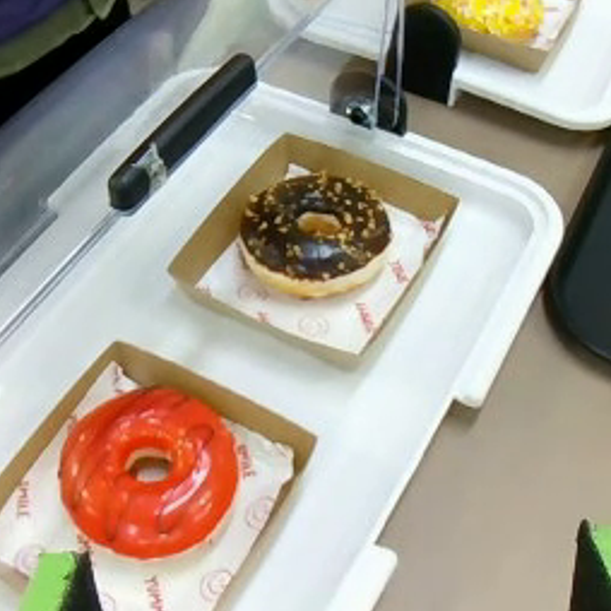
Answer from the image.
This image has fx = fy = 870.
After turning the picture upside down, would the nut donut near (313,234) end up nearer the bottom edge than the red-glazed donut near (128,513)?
yes
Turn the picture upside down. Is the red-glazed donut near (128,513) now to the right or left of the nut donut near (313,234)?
right
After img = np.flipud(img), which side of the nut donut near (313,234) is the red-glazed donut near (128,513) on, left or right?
left
